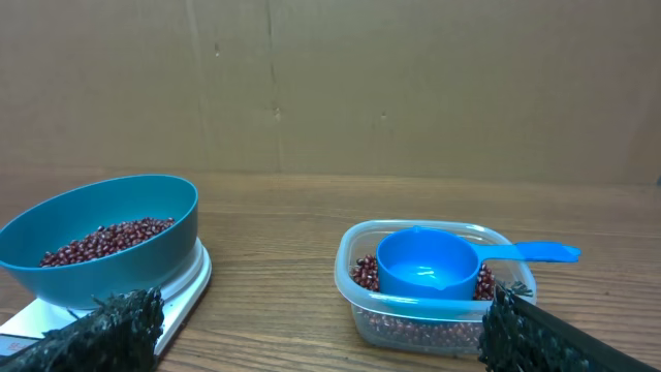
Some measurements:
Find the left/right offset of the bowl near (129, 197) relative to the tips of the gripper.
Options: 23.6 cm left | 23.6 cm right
23.6 cm left
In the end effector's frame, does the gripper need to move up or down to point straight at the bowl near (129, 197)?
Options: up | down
down
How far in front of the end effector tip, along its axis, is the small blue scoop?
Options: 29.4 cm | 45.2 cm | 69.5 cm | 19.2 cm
19.2 cm
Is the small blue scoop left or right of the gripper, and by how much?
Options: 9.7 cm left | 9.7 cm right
9.7 cm right
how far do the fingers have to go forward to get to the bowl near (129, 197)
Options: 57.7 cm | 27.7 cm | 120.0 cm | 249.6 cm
27.7 cm
